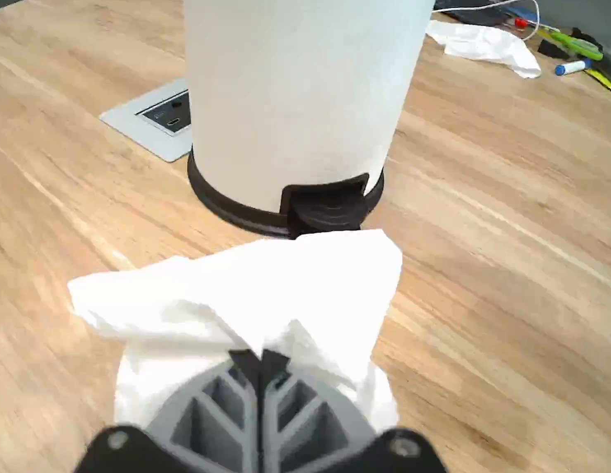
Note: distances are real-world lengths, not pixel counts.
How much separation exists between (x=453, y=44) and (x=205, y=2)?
545 millimetres

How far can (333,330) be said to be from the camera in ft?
0.382

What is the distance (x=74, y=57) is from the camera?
495 millimetres

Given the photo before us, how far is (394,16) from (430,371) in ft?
0.711

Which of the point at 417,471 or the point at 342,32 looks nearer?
the point at 417,471

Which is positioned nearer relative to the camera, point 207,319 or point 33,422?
point 207,319

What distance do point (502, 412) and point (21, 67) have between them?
647mm

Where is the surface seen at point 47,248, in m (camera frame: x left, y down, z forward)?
(0.198, 0.008, 0.282)

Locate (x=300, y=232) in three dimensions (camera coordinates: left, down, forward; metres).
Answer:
(0.002, -0.004, 0.308)

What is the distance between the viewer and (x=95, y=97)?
1.416 feet

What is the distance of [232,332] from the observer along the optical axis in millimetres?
109

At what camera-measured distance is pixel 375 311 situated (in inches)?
4.84

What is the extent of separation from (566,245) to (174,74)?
1.545ft

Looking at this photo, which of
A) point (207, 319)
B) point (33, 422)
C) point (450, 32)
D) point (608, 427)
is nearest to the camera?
point (207, 319)

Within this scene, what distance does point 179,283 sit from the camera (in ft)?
0.370

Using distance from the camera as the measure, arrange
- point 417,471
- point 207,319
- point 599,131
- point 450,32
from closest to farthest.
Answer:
point 417,471 < point 207,319 < point 599,131 < point 450,32

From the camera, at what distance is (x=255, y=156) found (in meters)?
0.281

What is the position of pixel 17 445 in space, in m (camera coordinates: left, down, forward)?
(0.160, 0.118, 0.189)

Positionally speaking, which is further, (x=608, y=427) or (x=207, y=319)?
(x=608, y=427)

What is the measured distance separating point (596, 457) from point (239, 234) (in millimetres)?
296

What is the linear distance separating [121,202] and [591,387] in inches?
15.33

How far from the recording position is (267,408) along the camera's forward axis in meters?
0.086

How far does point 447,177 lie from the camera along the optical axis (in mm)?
409
